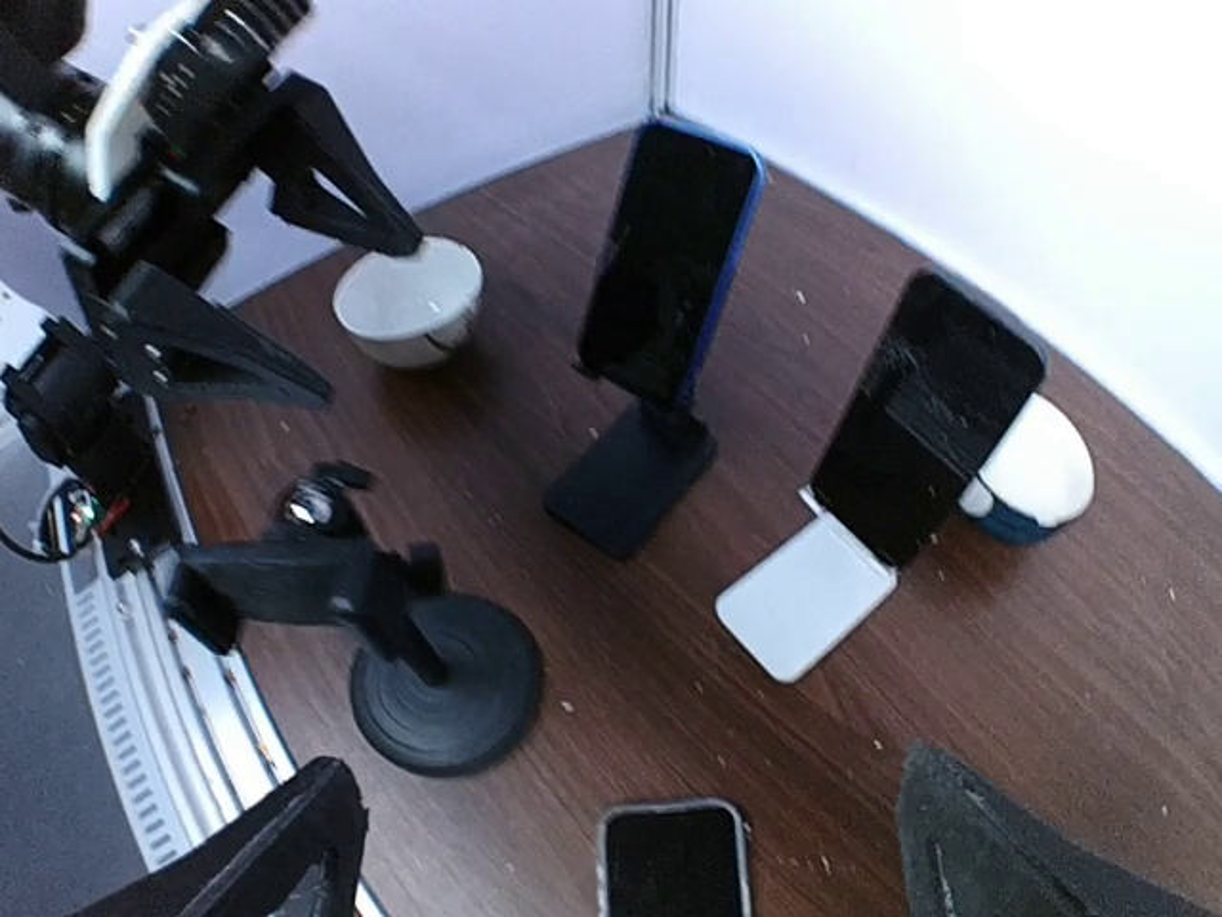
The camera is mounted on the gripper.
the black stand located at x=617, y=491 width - 70 mm
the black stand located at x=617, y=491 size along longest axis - 111 mm
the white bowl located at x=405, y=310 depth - 510 mm
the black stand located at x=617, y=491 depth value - 425 mm
